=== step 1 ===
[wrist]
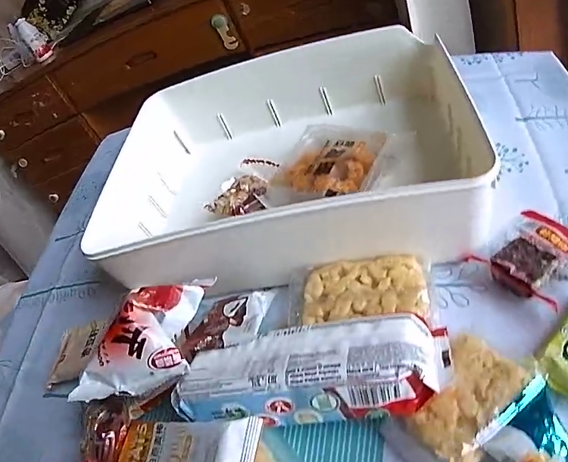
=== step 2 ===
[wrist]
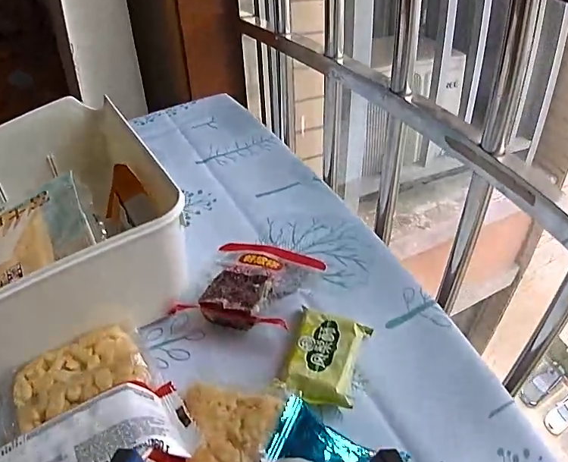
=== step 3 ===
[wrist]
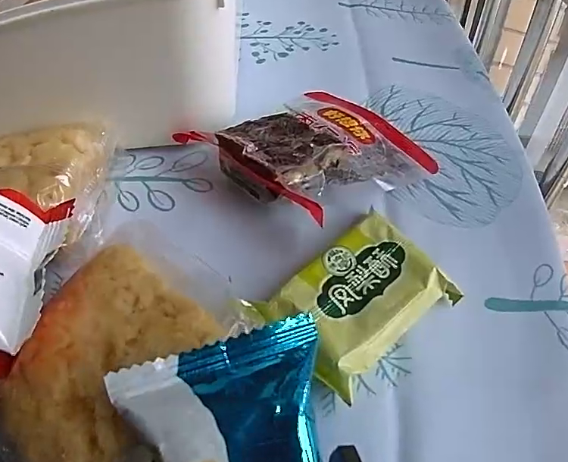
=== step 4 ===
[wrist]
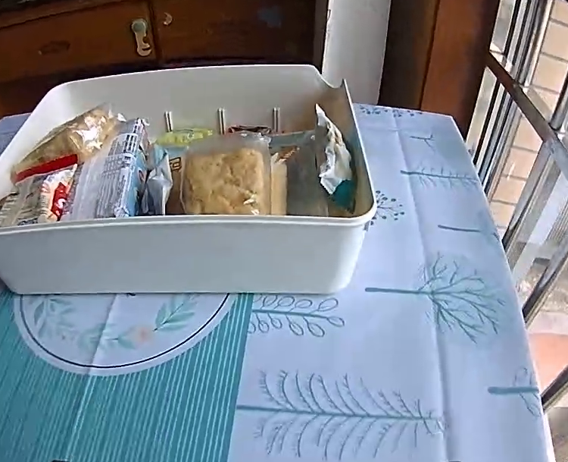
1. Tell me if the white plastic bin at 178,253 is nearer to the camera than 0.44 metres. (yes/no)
yes
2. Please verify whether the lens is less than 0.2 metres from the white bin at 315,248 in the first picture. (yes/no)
no
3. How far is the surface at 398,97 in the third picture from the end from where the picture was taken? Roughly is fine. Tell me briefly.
The depth is 0.42 metres.
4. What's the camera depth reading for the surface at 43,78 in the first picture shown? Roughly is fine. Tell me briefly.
Maybe 1.04 metres.
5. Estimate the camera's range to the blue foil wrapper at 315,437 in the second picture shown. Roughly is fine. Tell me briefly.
0.21 metres or so.
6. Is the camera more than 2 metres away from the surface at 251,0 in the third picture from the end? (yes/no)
no
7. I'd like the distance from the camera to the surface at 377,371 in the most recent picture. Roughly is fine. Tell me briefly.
I'd estimate 0.31 metres.
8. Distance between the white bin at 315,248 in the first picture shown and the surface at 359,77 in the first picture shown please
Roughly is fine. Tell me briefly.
0.24 metres or so.
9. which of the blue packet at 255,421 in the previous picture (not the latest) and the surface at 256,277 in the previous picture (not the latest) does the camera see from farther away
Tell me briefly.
The farther one is the surface at 256,277 in the previous picture (not the latest).
